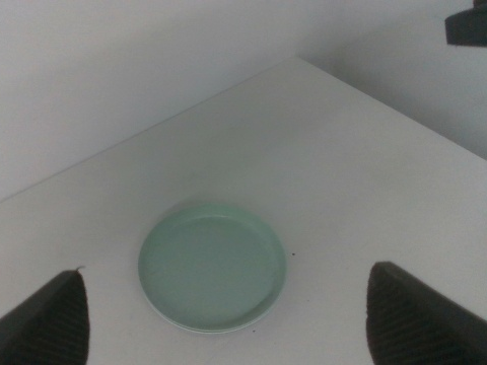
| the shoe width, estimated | can't see any shoe |
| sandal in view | no |
